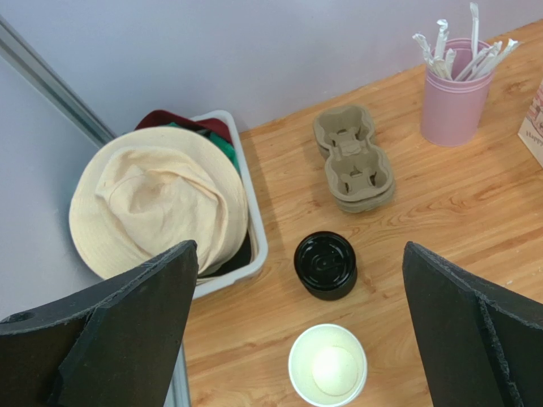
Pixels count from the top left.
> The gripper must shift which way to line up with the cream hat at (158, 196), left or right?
Left.
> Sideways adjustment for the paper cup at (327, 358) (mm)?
Right 35 millimeters.
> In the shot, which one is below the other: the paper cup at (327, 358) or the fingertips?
The paper cup at (327, 358).
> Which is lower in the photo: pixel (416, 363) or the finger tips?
Pixel (416, 363).
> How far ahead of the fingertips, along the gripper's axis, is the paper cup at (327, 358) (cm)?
Roughly 8.0 centimeters.
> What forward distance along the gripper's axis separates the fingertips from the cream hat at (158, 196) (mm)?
Roughly 255 millimeters.
